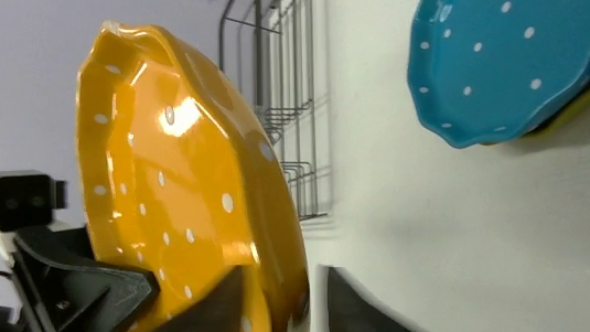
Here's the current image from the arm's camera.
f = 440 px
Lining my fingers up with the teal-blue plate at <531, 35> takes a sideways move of 16.0 centimeters to the right.
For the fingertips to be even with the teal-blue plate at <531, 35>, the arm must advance 19.0 centimeters.
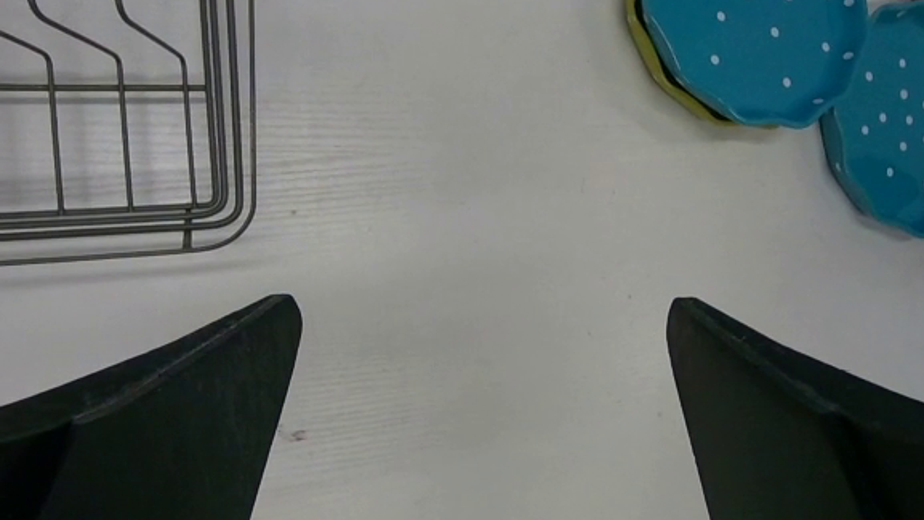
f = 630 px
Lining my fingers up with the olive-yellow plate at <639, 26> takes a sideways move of 9.3 centimeters to the right.
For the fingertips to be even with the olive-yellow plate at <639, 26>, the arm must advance 29.3 centimeters.
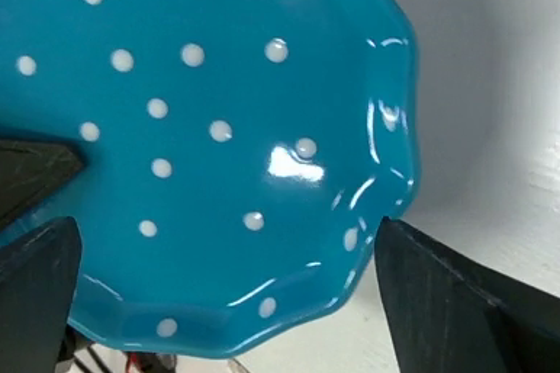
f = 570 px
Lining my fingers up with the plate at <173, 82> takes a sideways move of 1.9 centimeters to the left.
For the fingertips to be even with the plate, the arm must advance 7.4 centimeters.
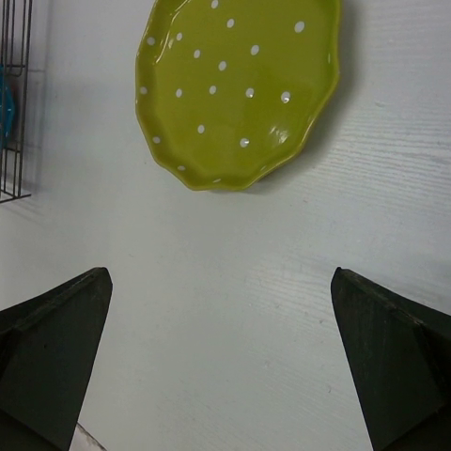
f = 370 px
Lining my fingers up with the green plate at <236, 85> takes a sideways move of 1.3 centimeters to the right.
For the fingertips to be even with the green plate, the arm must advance 19.5 centimeters.
